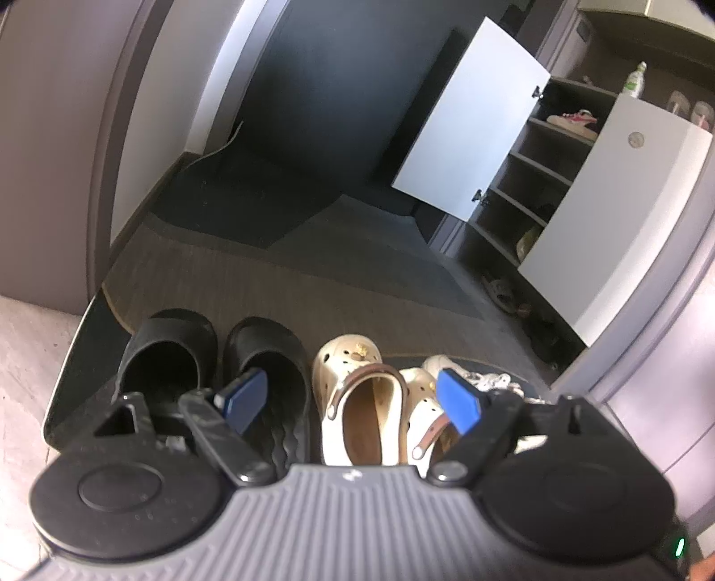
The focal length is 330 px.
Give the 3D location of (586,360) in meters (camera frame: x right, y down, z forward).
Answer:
(0.686, 0.187, 0.822)

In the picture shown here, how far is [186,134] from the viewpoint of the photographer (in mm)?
824

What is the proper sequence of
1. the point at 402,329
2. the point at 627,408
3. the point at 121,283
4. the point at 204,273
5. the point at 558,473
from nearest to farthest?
the point at 558,473
the point at 121,283
the point at 204,273
the point at 402,329
the point at 627,408

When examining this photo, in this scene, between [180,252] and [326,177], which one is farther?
[326,177]

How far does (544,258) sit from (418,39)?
96.3 cm

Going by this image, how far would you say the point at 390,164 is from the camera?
1.318 metres

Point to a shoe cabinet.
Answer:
(536, 179)

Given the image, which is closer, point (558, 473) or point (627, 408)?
point (558, 473)

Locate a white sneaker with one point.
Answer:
[474, 378]

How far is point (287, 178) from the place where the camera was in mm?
1218

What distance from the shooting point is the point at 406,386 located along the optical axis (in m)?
0.448

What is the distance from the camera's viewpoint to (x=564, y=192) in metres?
1.112

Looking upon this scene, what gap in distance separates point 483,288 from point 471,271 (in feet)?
0.424

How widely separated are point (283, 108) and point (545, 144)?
3.652ft

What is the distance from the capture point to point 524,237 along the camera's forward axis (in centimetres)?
109.7

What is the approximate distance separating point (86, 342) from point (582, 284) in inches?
46.23

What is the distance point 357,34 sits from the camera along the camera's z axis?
0.963 meters

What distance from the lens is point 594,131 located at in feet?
2.848

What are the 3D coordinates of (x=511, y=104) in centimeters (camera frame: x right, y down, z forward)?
(60.7, -76.9, 106.5)
